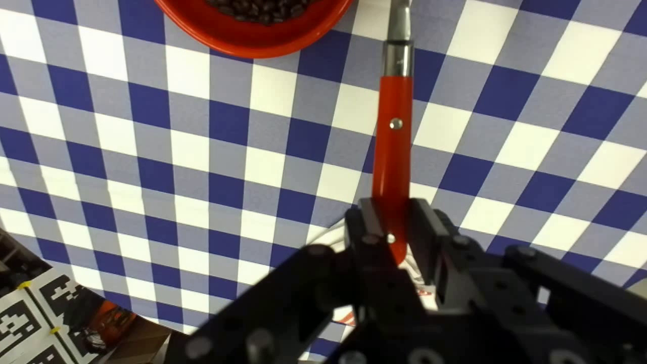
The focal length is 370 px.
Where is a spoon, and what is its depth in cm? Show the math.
Position in the image: (394, 137)
Edges: (376, 130), (411, 132)
Size in pixels = √((411 - 376)² + (132 - 130)²) = 35 px
Real size ≈ 1.5 cm
Depth = focal length · real size / size in pixels = 370 · 1.5 / 35 = 15.9 cm
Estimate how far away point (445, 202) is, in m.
0.40
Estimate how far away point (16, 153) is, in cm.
43.2
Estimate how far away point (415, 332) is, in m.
0.08
